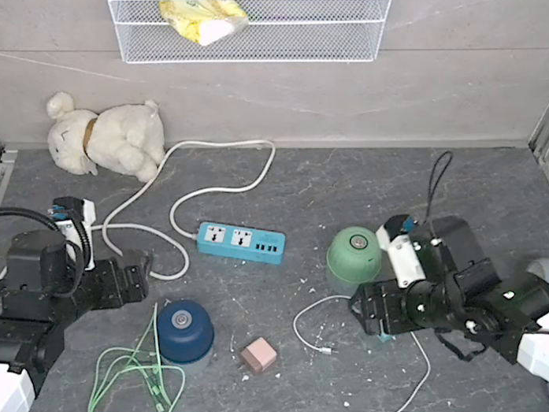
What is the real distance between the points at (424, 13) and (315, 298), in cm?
54.5
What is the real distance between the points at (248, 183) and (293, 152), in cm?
13.4
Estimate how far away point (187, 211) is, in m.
1.13
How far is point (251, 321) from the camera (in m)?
0.97
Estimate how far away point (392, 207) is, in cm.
113.1
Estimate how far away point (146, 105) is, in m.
1.17
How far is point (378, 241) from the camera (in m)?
0.77
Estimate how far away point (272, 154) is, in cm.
121.2
